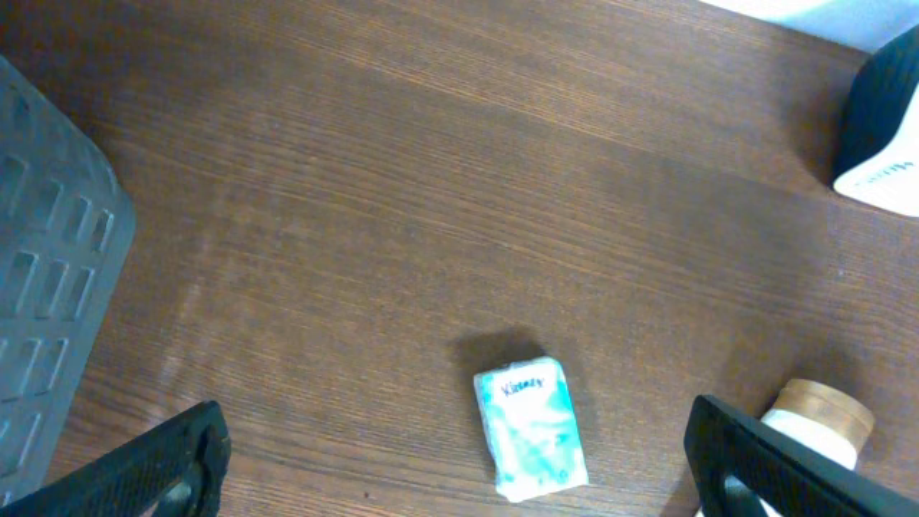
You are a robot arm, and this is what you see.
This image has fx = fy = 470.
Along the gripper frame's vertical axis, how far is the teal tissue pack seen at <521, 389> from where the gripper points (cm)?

12.1 centimeters down.

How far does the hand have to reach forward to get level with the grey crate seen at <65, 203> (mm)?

131 millimeters.

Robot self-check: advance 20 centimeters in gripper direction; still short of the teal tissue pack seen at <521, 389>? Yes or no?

No.

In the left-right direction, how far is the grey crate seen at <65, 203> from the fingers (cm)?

18.2 centimeters left.

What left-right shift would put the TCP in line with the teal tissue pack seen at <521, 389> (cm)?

3.6 centimeters right.

